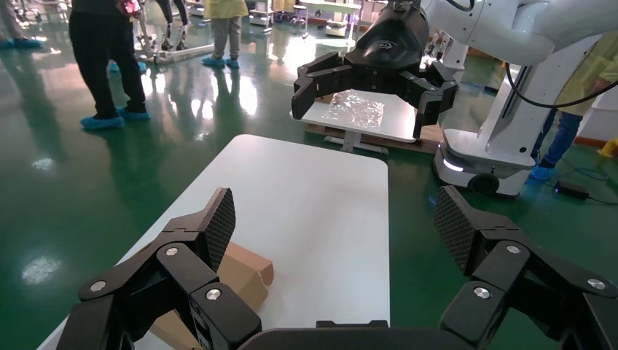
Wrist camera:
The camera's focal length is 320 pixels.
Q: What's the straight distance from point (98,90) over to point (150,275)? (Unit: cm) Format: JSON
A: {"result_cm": 248.3}
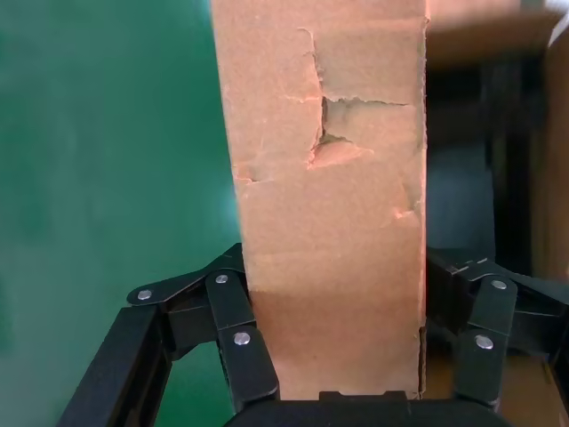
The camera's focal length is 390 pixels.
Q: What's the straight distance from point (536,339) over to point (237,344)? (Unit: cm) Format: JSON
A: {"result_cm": 8.6}
